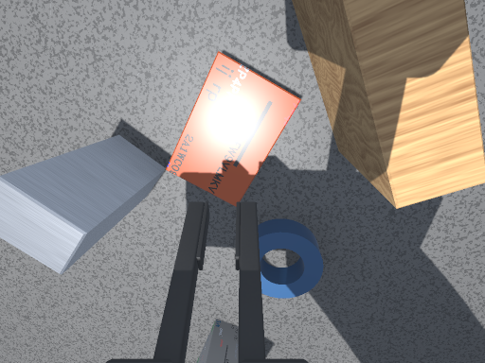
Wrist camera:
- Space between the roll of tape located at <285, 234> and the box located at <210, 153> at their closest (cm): 2.5
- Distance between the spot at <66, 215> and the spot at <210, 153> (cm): 8.7
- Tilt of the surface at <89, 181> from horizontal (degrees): 90
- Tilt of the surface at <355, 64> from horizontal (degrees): 89
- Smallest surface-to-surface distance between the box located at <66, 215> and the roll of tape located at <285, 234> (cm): 7.9
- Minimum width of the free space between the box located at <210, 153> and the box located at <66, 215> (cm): 0.4
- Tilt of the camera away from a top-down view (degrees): 22
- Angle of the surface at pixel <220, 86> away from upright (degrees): 90
